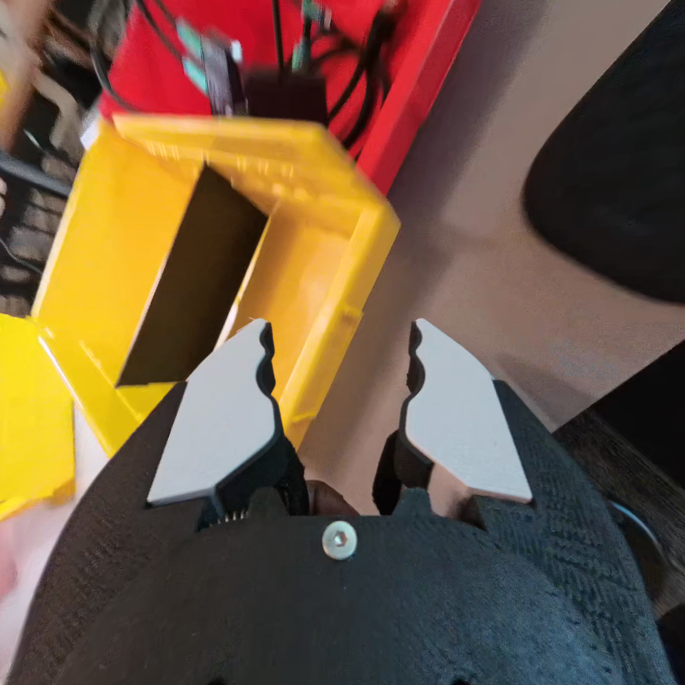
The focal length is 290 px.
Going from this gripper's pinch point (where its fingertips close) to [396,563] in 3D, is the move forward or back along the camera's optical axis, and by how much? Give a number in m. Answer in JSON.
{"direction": "back", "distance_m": 0.097}

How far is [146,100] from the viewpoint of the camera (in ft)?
0.938

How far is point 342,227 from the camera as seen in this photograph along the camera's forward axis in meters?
0.219

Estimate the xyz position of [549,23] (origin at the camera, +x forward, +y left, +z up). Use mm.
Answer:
(184, -133, 204)

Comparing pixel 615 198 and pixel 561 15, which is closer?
pixel 615 198

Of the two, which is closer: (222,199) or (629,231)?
(629,231)

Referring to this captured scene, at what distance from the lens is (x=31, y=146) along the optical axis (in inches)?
47.47

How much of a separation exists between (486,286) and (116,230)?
34.5 cm

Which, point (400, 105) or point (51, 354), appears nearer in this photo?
point (400, 105)

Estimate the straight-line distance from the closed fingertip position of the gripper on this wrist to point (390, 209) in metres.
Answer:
0.080

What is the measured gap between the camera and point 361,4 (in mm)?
263

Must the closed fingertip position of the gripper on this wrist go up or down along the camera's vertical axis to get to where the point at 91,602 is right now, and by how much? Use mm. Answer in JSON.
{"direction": "down", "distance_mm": 51}

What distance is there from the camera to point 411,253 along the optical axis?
0.210 m

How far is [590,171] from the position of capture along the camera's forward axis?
0.483 feet

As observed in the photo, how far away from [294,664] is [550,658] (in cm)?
3.4

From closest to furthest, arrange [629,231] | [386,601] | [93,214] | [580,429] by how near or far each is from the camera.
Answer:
[386,601] → [629,231] → [93,214] → [580,429]

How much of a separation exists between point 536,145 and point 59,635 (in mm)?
269

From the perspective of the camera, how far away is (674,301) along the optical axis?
0.135 meters

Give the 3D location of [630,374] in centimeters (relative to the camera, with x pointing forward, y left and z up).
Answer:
(14.3, -14.3, -1.6)

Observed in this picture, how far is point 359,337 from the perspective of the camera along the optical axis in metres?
0.222

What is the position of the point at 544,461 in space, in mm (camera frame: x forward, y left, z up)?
(66, -47, -27)

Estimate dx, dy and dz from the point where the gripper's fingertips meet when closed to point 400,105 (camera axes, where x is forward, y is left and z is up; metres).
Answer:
(0.027, -0.035, 0.132)

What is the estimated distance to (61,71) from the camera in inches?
52.40

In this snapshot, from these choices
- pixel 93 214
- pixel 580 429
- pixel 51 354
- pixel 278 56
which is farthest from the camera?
pixel 580 429

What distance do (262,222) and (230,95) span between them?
0.104 metres

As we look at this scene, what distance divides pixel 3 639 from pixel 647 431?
94.5cm

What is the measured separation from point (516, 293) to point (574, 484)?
0.138m
